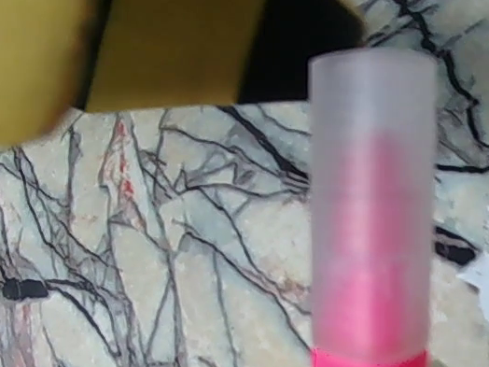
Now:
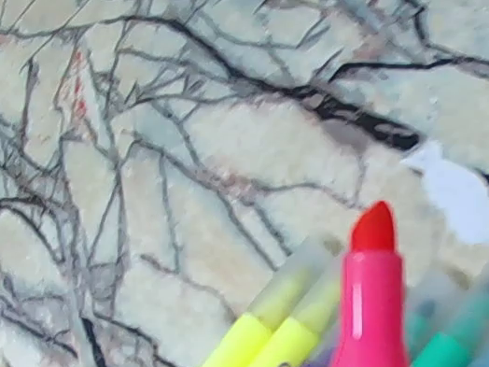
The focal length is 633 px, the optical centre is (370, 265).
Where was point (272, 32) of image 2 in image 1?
hidden
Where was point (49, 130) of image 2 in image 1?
[96, 210]
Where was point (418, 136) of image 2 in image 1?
[474, 249]
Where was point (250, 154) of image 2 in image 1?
[305, 258]
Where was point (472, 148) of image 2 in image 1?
out of view
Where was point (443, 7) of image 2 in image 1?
out of view
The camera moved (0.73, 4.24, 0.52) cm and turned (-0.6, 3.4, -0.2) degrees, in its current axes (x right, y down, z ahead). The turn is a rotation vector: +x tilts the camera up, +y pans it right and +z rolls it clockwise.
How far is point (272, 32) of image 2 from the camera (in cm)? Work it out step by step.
Same point in image 1: hidden, so can't triangulate
Depth ~ 30.2 cm
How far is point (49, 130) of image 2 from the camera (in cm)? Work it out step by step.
Same point in image 1: (96, 210)
Lens distortion: too large to triangulate
Depth ~ 32.4 cm
